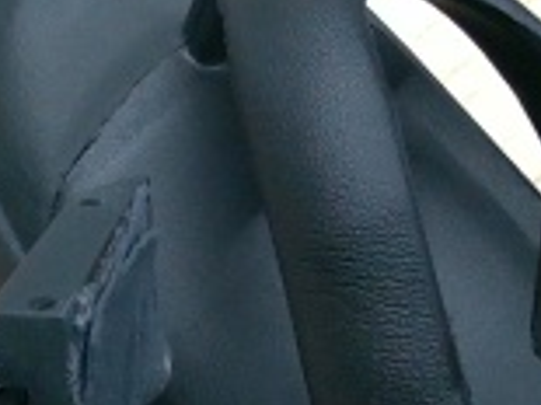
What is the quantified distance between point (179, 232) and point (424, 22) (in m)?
0.11

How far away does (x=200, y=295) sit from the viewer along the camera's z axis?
146 mm

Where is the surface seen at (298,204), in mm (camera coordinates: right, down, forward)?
(4, 0, 117)

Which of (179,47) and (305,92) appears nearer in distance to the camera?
(305,92)

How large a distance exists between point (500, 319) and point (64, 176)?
0.323ft

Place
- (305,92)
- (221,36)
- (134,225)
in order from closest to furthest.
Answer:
(134,225) < (305,92) < (221,36)

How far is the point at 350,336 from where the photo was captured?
11.0cm

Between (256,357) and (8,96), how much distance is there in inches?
2.95

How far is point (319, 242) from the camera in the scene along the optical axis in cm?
11.4

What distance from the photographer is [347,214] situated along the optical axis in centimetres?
11.4

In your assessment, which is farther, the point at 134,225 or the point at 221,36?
the point at 221,36

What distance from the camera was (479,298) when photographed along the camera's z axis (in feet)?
0.55

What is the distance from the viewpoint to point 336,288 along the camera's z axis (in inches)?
4.41

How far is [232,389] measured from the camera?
137 mm

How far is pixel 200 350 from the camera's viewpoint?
138 millimetres

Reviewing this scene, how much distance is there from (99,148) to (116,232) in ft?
0.25

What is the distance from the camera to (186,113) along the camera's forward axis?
0.556 ft

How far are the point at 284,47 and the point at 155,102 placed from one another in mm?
51

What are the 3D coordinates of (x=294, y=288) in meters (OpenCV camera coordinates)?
(0.004, 0.013, 0.115)

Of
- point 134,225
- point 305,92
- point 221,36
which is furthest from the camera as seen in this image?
point 221,36

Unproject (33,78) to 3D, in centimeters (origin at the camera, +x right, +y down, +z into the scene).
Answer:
(-5.1, -2.6, 16.3)
